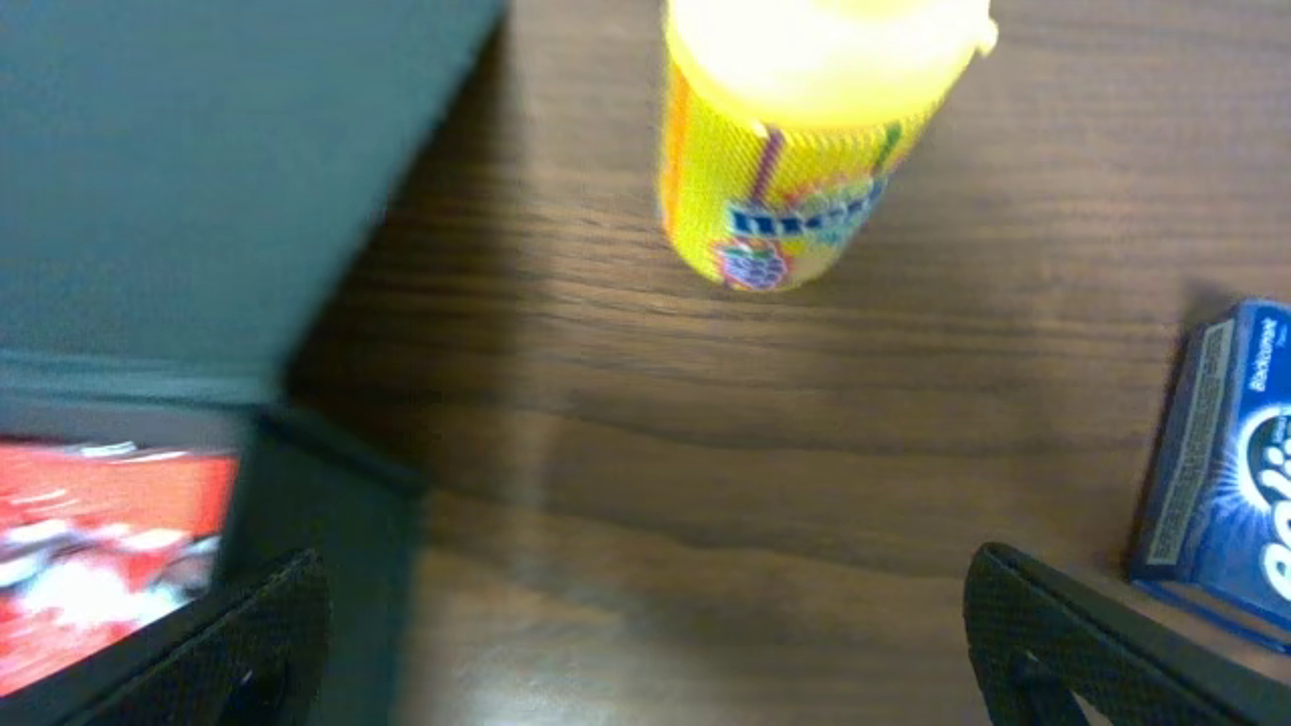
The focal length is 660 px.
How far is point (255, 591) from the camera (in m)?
0.08
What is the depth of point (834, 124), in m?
0.11
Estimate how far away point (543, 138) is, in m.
0.20
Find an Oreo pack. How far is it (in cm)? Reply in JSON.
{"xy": [1213, 545], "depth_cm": 14.7}
